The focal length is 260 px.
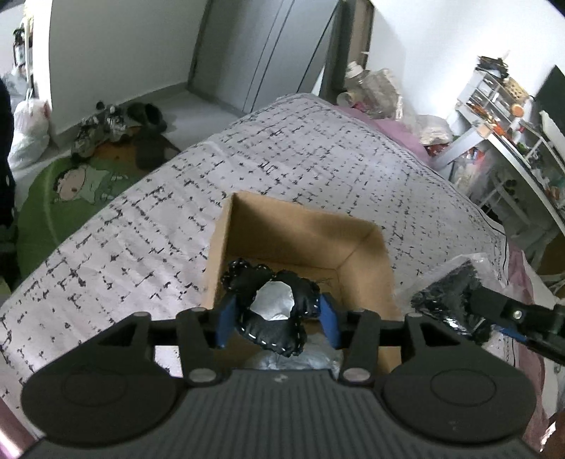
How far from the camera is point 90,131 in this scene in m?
0.816

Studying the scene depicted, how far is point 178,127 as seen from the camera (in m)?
1.152

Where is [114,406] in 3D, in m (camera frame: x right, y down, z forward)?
(-0.038, 0.039, 0.042)

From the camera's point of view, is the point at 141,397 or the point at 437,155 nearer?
the point at 141,397

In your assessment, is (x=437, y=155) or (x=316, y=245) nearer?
(x=316, y=245)

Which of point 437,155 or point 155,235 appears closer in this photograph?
point 155,235

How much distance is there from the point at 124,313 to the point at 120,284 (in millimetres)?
29

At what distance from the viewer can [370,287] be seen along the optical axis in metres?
0.245

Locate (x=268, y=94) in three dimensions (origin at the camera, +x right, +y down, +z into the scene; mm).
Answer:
(-61, -745, 1248)

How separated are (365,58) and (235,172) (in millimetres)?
998

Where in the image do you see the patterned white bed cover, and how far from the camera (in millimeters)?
[141,226], 265 millimeters

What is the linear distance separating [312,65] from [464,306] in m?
1.263

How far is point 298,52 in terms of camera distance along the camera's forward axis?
3.418 ft

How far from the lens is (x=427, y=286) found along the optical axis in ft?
0.473

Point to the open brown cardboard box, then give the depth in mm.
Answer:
(303, 226), 256 mm

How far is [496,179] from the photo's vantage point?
84.2 cm

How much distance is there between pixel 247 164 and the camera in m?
0.390

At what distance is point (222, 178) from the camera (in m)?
0.359

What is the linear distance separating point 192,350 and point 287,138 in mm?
466
